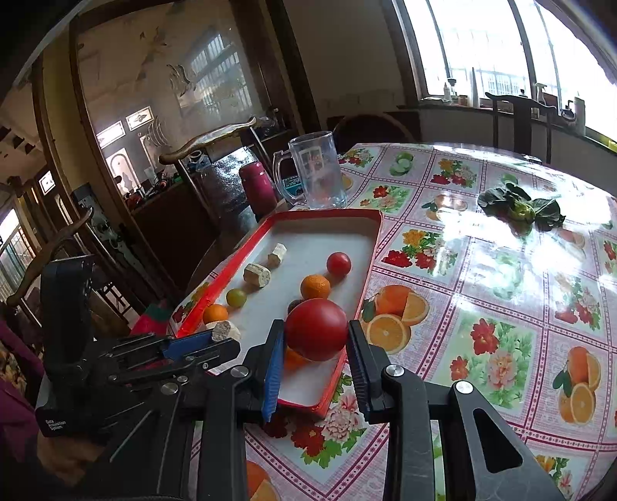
Under the rule 'ignore the red tomato near (316, 326) unless it is the farther of it and the orange tangerine near (316, 286) from the lens', is the red tomato near (316, 326) ignored? yes
If someone wrongly assumed the red tomato near (316, 326) and the orange tangerine near (316, 286) were equally far from the camera, would they overestimate or underestimate how big the red tomato near (316, 326) is compared with the orange tangerine near (316, 286)? overestimate
